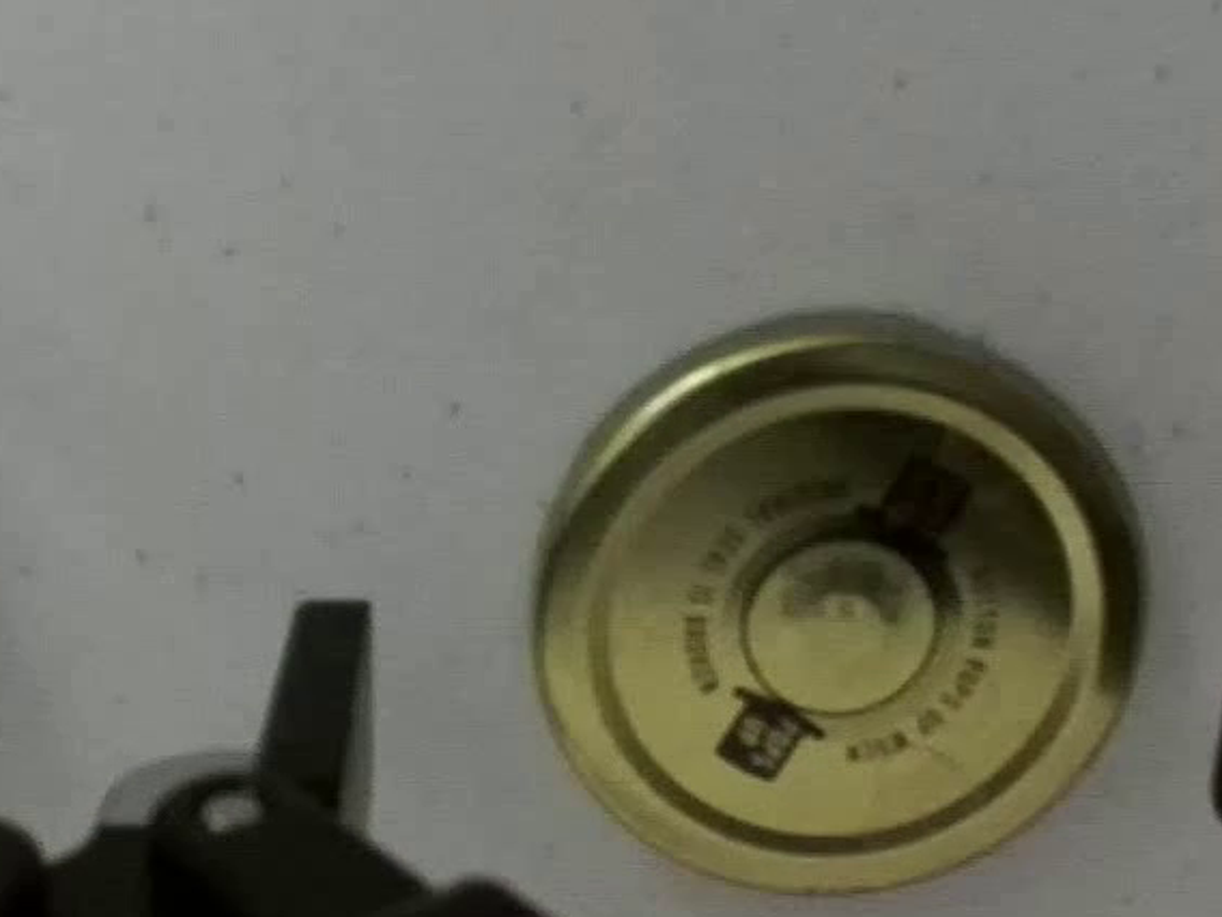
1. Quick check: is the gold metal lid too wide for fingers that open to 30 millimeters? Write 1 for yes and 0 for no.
1
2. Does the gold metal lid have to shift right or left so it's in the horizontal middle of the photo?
left
